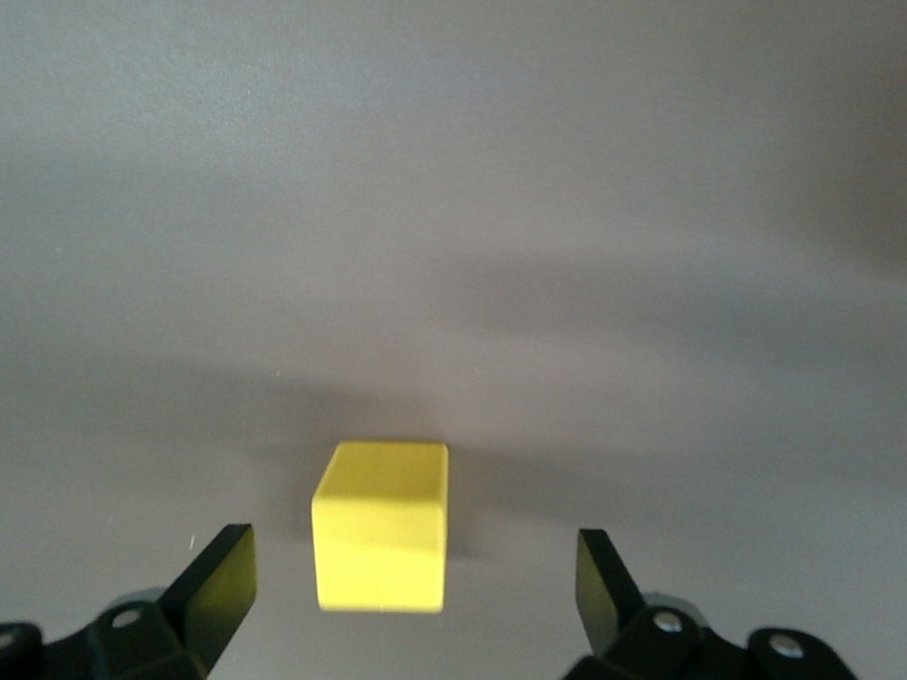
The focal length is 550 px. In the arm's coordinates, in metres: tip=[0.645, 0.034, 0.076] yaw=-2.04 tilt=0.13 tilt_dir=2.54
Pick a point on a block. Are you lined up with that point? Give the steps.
Block: at (380, 529)
Going straight down, the gripper lands at: (434, 428)
Gap right in the picture ≈ -0.018 m
Gap up in the picture ≈ -0.019 m
Picture right, in the arm's axes = (cos(yaw), sin(yaw)) = (cos(-2.04), sin(-2.04)) = (-0.452, -0.892)
Picture up, in the arm's axes = (-sin(yaw), cos(yaw)) = (0.892, -0.452)
Move = gap right · picture right + gap up · picture up = -0.018 · (-0.452, -0.892) + (-0.019) · (0.892, -0.452) = (-0.009, 0.025) m
Goal = tip + move = (0.645, 0.034) + (-0.009, 0.025) = (0.636, 0.059) m
Length of the move = √((-0.009)² + 0.025²) = 0.027 m
Lined up (within 0.02 m)? 0.027 ≥ 0.02, so no
